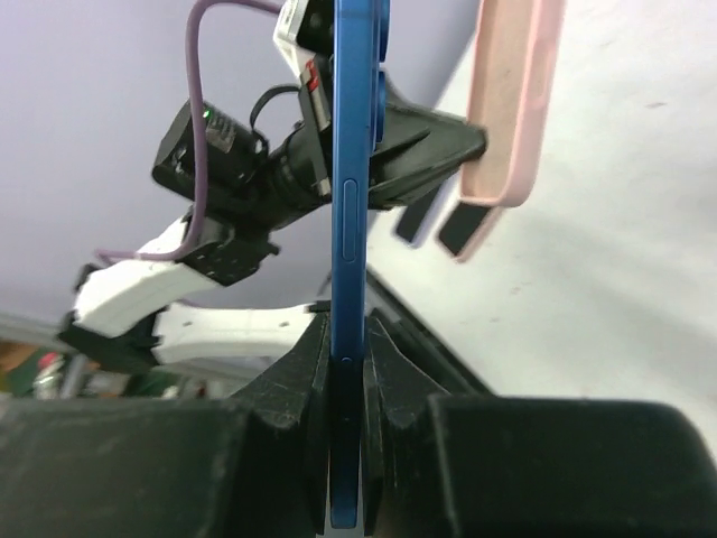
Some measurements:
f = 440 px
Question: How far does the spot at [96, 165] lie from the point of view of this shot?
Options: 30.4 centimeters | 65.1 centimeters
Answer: 65.1 centimeters

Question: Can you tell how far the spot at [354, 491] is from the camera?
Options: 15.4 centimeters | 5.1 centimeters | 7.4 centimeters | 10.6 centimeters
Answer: 10.6 centimeters

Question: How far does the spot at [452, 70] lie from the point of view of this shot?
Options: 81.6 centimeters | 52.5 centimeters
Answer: 81.6 centimeters

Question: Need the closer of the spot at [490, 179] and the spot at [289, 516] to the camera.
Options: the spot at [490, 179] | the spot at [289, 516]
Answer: the spot at [289, 516]

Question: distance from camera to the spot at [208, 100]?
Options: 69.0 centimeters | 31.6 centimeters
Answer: 69.0 centimeters

